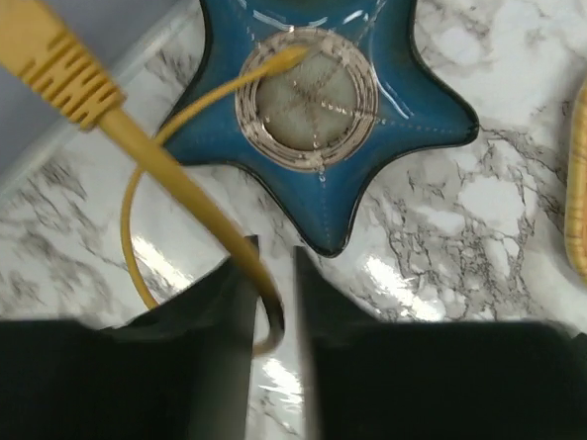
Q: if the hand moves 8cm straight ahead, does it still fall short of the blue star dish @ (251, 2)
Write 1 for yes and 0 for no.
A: 1
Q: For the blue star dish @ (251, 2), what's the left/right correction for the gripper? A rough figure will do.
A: left: 2cm
